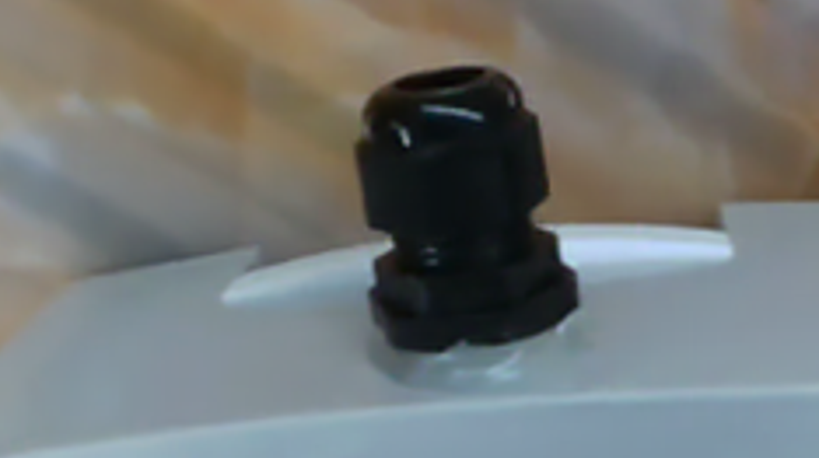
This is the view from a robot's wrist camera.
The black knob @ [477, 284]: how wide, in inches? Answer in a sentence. The black knob @ [477, 284] is approximately 0.9 inches in width.
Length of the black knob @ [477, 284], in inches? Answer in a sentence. Tip to tip, the black knob @ [477, 284] measures about 1.4 inches.
